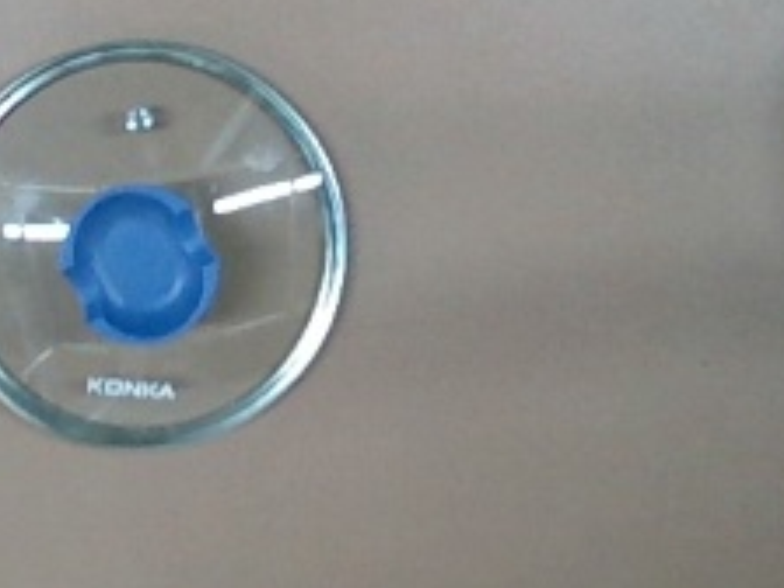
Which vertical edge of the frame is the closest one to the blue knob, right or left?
left
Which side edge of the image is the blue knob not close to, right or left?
right
